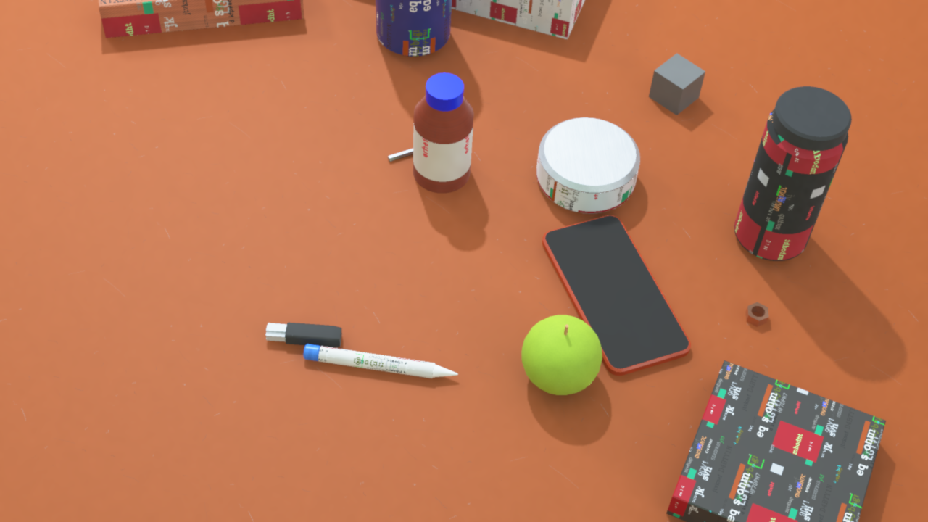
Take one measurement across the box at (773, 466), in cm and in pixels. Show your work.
Real size ≈ 12.2 cm
Edge pixels: (695, 437), (863, 499)
Size in the image = √((863 - 695)² + (499 - 437)²) = 179 px
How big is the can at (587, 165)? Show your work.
Real size ≈ 8.3 cm
Edge pixels: (538, 157), (637, 174)
Size in the image = √((637 - 538)² + (174 - 157)²) = 100 px
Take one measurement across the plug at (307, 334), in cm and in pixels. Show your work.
Real size ≈ 5.7 cm
Edge pixels: (266, 331), (341, 337)
Size in the image = √((341 - 266)² + (337 - 331)²) = 75 px
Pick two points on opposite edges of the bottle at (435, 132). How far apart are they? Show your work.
Real size ≈ 4.8 cm
Edge pixels: (413, 131), (472, 134)
Size in the image = √((472 - 413)² + (134 - 131)²) = 59 px
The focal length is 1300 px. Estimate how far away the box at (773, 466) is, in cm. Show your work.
Depth = focal length × real size / size in the image = 1300 × 12.2 / 179 = 88.6 cm
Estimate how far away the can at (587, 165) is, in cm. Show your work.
Depth = focal length × real size / size in the image = 1300 × 8.3 / 100 = 107.9 cm
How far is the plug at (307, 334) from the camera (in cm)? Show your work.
Depth = focal length × real size / size in the image = 1300 × 5.7 / 75 = 98.8 cm
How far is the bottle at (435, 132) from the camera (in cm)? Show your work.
Depth = focal length × real size / size in the image = 1300 × 4.8 / 59 = 105.8 cm
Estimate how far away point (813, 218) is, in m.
1.029
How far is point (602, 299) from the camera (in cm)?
102.6
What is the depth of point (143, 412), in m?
0.956
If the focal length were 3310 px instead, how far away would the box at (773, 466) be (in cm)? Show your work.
Depth = focal length × real size / size in the image = 3310 × 12.2 / 179 = 225.6 cm
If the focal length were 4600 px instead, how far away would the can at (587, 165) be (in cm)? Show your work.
Depth = focal length × real size / size in the image = 4600 × 8.3 / 100 = 381.8 cm
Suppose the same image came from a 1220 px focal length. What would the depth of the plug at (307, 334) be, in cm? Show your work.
Depth = focal length × real size / size in the image = 1220 × 5.7 / 75 = 92.7 cm
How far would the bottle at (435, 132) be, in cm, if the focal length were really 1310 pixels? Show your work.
Depth = focal length × real size / size in the image = 1310 × 4.8 / 59 = 106.6 cm
